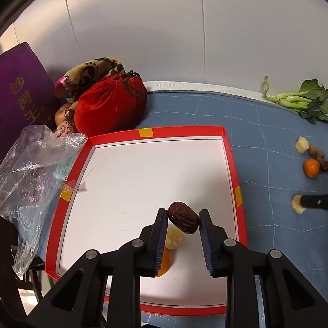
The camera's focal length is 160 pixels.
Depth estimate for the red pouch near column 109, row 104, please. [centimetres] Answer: Approximately 26.0 centimetres
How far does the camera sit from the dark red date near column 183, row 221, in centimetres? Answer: Approximately 10.8 centimetres
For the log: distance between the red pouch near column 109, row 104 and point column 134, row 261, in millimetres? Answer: Approximately 265 millimetres
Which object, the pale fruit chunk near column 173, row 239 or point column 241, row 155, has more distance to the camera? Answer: Point column 241, row 155
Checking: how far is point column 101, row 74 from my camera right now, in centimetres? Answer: Approximately 32.3 centimetres
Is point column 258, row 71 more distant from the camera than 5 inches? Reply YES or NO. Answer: YES
